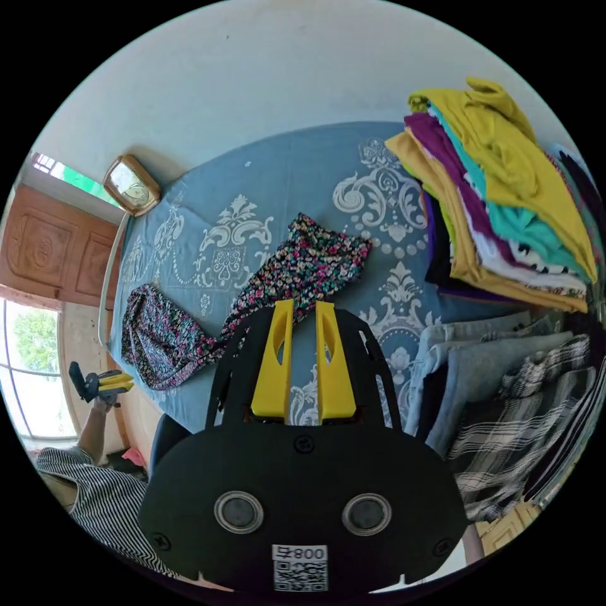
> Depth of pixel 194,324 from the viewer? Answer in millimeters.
325
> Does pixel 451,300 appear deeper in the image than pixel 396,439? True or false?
True
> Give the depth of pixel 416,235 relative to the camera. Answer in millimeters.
217
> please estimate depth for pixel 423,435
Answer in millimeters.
130
